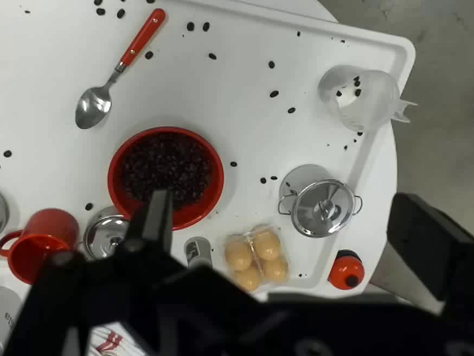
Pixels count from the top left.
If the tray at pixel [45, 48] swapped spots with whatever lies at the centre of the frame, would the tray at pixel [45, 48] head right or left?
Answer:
right
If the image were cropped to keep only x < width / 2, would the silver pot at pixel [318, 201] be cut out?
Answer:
yes
